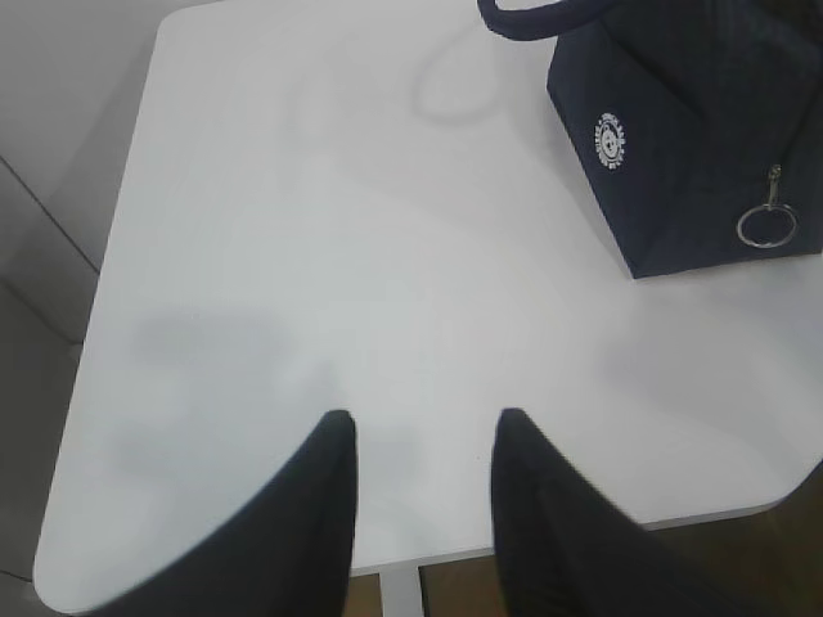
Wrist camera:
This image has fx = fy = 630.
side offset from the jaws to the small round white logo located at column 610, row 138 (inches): right 4.4
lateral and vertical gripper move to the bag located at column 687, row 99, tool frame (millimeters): right 125, then up 51
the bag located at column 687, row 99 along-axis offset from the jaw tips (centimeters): 21.3
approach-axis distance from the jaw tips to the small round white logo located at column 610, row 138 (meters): 0.276
